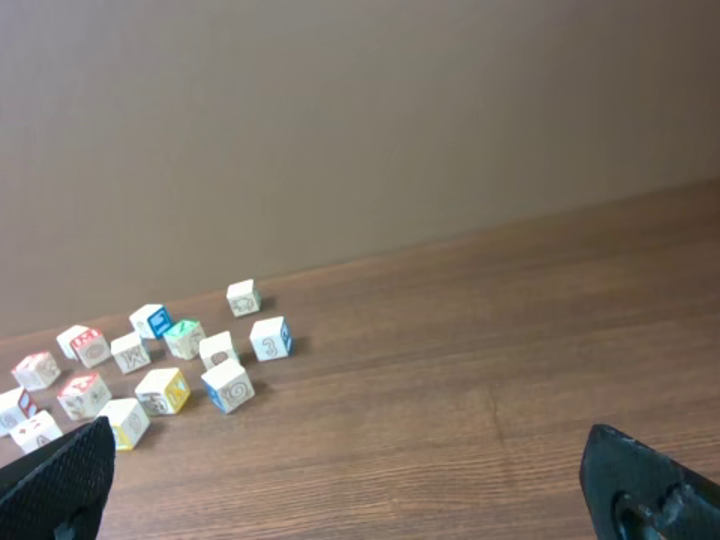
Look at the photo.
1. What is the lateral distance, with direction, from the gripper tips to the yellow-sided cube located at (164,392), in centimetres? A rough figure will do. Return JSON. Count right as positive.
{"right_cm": -16}
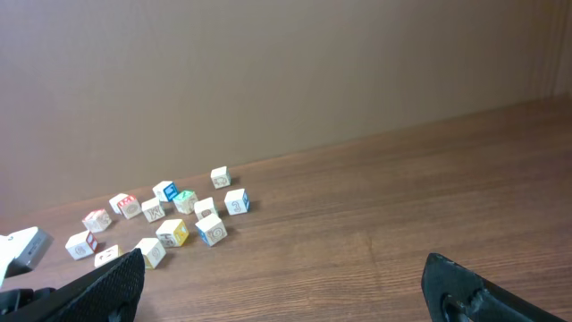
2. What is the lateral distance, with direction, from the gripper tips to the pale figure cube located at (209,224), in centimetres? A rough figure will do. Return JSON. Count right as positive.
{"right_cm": -11}
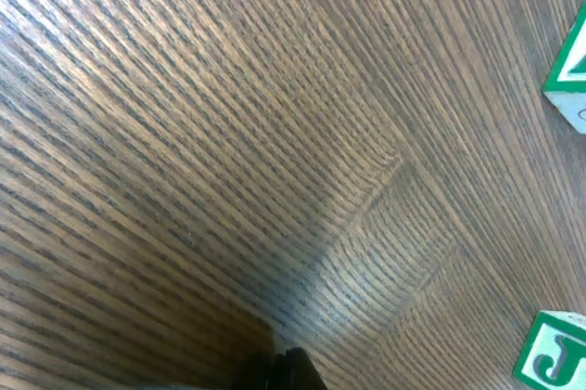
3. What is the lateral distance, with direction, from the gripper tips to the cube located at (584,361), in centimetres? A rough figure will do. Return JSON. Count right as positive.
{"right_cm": 11}
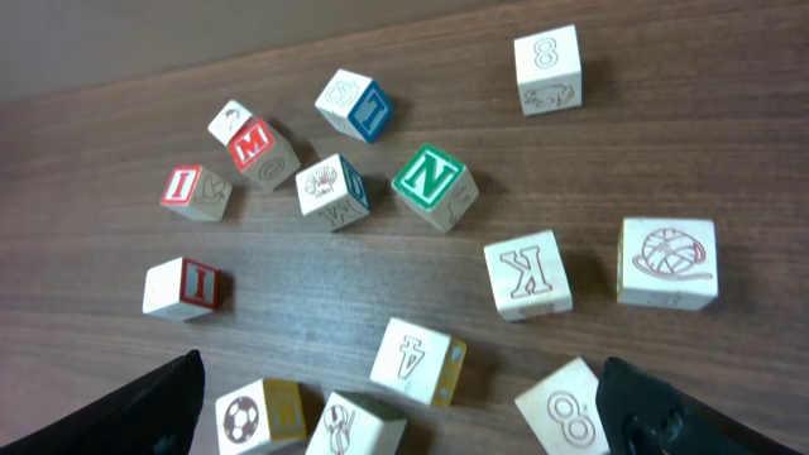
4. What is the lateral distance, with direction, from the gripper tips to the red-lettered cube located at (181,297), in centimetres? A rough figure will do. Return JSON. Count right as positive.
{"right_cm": -13}
